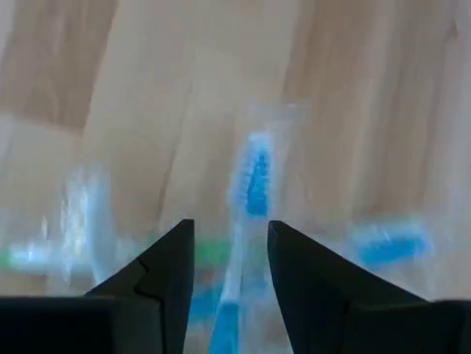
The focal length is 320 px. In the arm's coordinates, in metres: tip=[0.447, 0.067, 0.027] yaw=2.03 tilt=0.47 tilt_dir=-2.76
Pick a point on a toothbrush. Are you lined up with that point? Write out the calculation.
Toothbrush: pixel (250, 185)
Going straight down, the gripper lands at: (221, 227)
Gap right in the image: about 0.013 m
Gap up in the image: about 0.020 m
Image right, in the arm's axes = (cos(yaw), sin(yaw)) = (cos(2.03), sin(2.03)) = (-0.443, 0.896)
Image up, in the arm's axes = (-sin(yaw), cos(yaw)) = (-0.896, -0.443)
Move = gap right * image right + gap up * image up = 0.013 * (-0.443, 0.896) + 0.020 * (-0.896, -0.443) = (-0.024, 0.003) m
Goal = tip + move = (0.447, 0.067) + (-0.024, 0.003) = (0.423, 0.070) m
Distance to move = sqrt((-0.024)^2 + 0.003^2) = 0.024 m
Lined up (within 0.02 m)? 0.024 >= 0.02, so no
